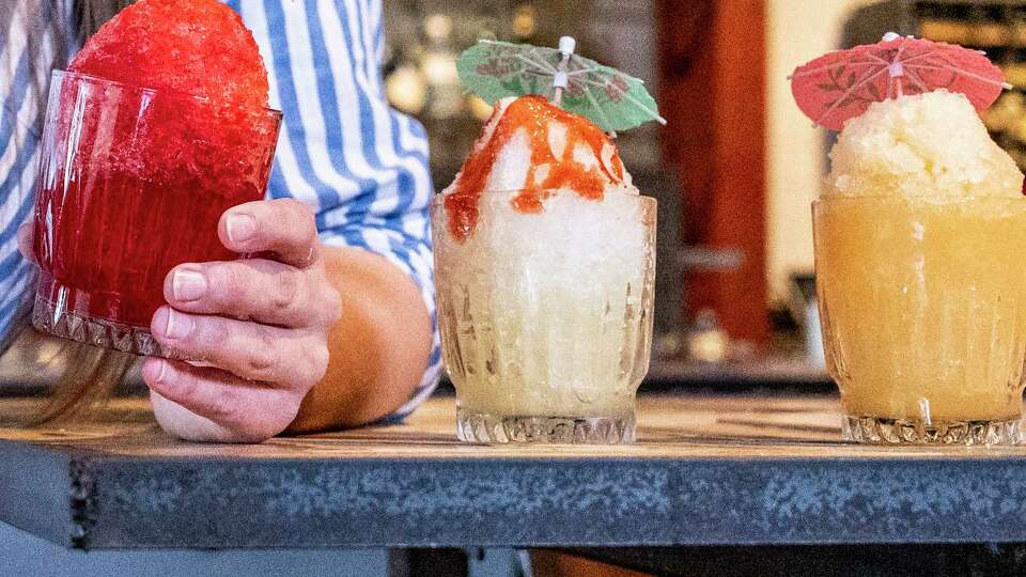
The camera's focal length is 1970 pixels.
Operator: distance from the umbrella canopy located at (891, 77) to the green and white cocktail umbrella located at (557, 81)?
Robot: 13 centimeters.
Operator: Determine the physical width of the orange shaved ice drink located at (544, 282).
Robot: 8 centimeters.
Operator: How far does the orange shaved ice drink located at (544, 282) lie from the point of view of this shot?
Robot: 73 centimeters.
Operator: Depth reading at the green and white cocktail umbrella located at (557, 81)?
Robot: 78 centimeters.
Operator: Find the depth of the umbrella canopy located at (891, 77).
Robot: 76 centimeters.
